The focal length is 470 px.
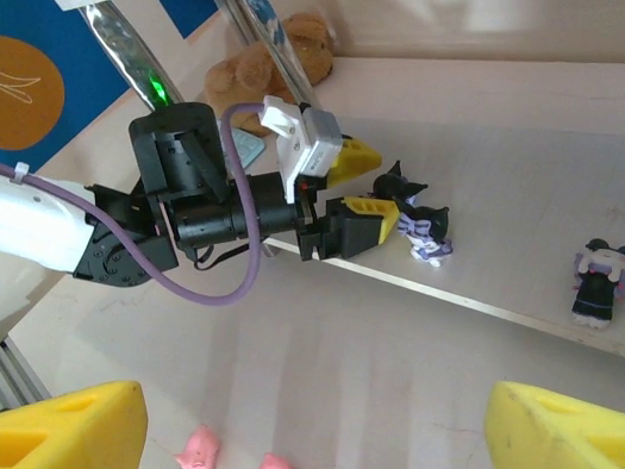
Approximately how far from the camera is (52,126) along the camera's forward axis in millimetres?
741

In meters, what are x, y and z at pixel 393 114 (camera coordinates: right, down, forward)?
(0.116, -0.171, 0.672)

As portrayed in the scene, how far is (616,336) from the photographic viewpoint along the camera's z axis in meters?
0.31

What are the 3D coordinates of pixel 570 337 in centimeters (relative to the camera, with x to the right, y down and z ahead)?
(18.3, 7.3, 32.9)

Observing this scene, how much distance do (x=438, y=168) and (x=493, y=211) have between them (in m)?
0.08

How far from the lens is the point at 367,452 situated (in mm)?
387

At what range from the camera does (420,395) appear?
0.40 metres

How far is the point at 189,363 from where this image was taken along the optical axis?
52.6 cm

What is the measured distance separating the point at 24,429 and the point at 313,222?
1.134ft

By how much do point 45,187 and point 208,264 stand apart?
0.920 feet

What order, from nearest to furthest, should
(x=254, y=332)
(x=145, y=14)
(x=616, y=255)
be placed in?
1. (x=616, y=255)
2. (x=254, y=332)
3. (x=145, y=14)

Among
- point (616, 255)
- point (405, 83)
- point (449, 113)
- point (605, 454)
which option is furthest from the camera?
point (405, 83)

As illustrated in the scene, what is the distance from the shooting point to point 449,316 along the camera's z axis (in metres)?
0.44

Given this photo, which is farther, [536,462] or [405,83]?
[405,83]

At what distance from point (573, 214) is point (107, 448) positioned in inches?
15.41

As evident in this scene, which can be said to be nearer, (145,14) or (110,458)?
(110,458)

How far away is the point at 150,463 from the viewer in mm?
463

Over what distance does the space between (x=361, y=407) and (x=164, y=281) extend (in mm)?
203

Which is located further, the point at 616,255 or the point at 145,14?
the point at 145,14

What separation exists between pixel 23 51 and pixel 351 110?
0.50m

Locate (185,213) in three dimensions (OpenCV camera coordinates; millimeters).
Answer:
(-102, -17, 374)

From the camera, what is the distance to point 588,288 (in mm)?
310

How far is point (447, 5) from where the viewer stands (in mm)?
654
